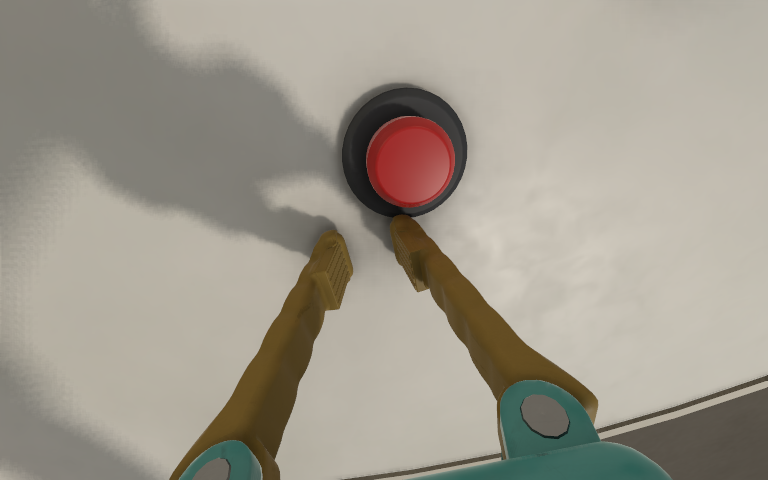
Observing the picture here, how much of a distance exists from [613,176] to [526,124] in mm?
72

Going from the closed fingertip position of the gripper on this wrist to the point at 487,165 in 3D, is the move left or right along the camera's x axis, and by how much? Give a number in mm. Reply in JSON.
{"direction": "right", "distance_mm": 70}

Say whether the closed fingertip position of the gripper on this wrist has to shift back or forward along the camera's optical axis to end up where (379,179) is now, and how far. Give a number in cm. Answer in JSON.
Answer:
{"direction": "back", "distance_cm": 4.2}

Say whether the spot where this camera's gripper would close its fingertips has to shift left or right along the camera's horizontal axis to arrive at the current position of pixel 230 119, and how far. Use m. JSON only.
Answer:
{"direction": "left", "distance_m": 0.072}

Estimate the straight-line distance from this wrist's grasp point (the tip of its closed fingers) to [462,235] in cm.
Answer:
6.2

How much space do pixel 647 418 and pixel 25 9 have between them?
0.543m

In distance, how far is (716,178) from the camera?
0.186 meters

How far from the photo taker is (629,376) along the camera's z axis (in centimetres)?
26.6

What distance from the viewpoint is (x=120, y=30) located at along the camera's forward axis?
5.05 inches

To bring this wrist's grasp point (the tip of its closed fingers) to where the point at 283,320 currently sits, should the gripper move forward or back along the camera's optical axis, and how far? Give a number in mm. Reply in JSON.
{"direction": "back", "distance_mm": 64}

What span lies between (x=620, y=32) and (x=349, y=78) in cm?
14.2

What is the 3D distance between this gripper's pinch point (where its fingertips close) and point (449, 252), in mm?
55

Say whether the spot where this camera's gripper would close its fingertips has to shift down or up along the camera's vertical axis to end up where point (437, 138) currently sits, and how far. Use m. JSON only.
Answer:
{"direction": "up", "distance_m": 0.051}

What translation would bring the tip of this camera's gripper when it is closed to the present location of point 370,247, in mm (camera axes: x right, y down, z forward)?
(-1, 1, 9)

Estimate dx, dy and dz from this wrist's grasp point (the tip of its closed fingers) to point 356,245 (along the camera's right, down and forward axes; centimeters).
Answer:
(-1.0, -0.1, 0.7)

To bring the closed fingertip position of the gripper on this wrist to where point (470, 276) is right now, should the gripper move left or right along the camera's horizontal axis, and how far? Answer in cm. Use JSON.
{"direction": "right", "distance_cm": 7.0}

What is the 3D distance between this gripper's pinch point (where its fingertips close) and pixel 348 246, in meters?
0.016

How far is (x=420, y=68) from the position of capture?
145mm

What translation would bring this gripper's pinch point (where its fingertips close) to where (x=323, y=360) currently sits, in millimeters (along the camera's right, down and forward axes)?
(-40, 91, 47)

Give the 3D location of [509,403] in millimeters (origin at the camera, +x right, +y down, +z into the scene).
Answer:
(29, 38, 65)
